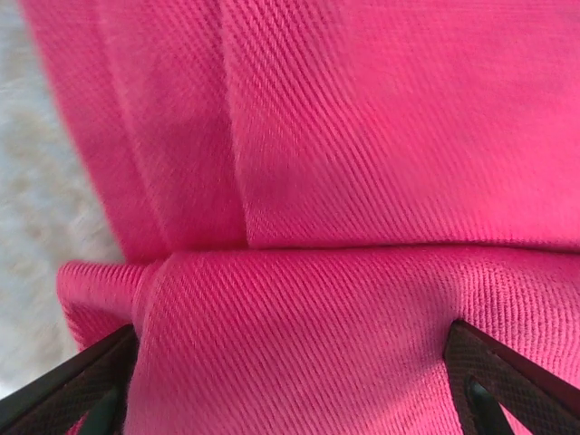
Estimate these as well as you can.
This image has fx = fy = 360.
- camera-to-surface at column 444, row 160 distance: 8.2cm.
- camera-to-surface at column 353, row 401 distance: 8.7cm.
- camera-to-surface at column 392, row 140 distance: 7.9cm.
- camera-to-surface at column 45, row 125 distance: 7.8cm.
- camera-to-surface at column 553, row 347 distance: 9.0cm.
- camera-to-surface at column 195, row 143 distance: 8.1cm.
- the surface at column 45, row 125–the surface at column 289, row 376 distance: 7.9cm.
